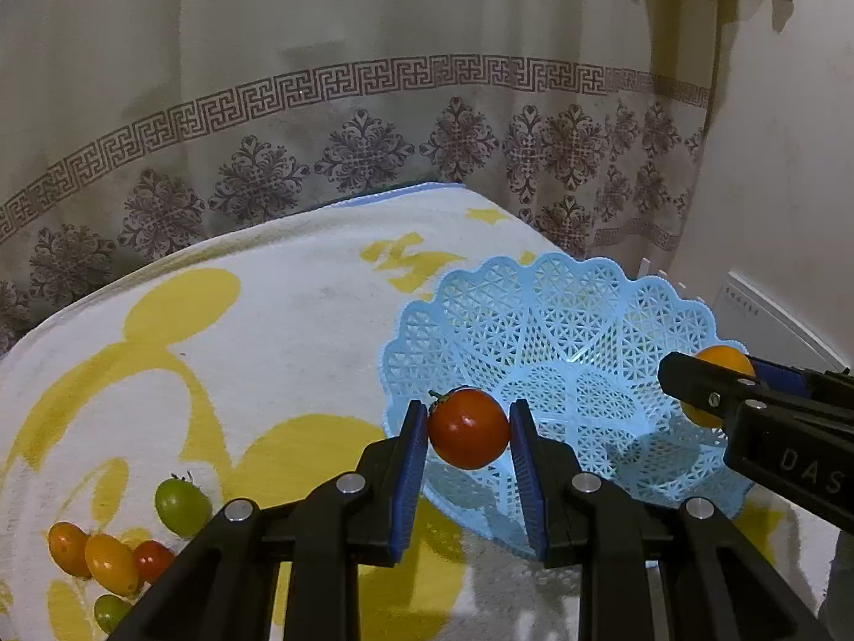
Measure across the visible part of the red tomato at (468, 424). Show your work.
Actual size ≈ 2.8 cm
Endpoints: (468, 386), (468, 470)
Size in pixels = 470 − 386 = 84 px
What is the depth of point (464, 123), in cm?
53.9
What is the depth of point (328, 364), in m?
0.259
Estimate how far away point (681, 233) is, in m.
0.891
